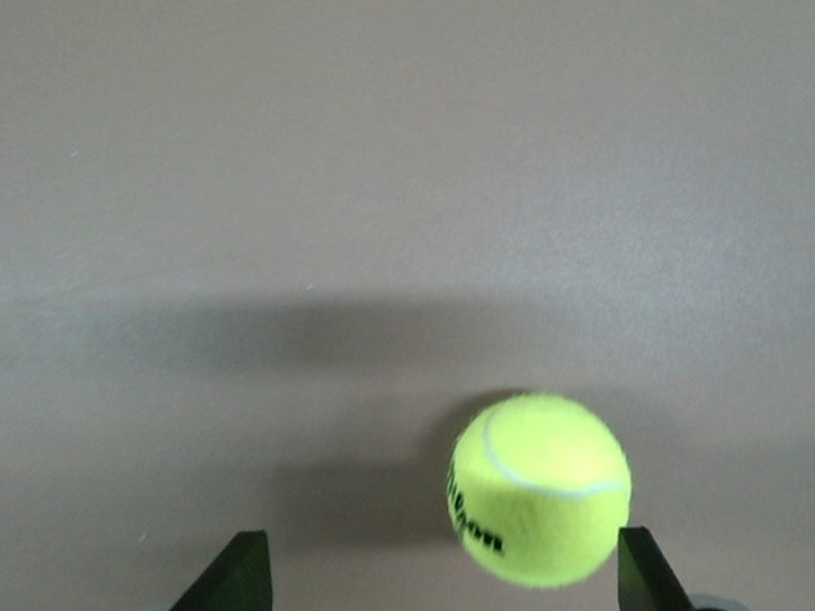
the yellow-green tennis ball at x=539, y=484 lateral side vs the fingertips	right
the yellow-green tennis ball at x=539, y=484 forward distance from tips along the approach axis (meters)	0.03
